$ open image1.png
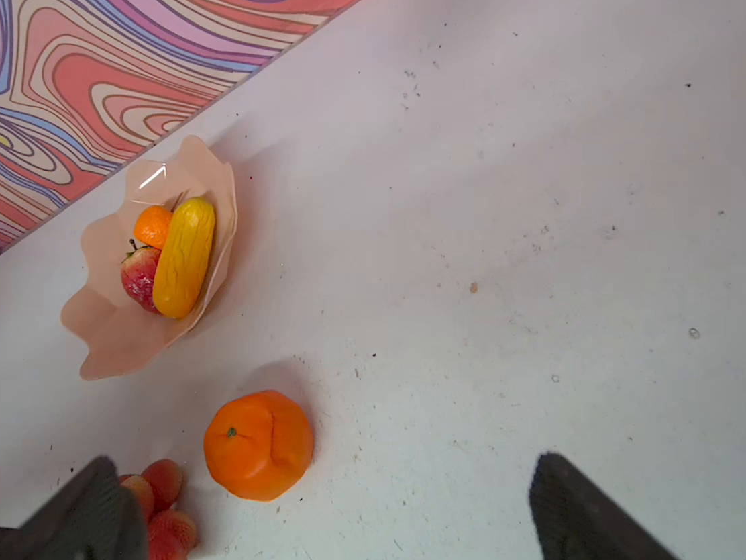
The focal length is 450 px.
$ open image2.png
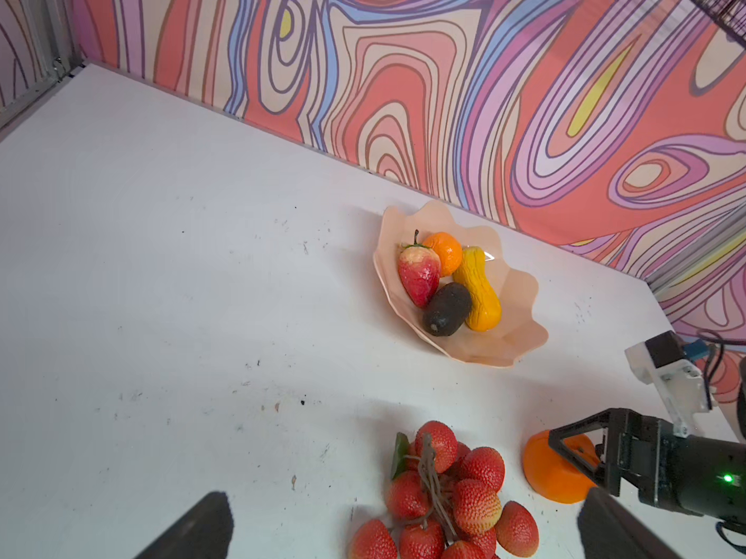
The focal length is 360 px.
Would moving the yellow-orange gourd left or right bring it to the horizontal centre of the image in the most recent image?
left
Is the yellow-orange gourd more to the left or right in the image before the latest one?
left
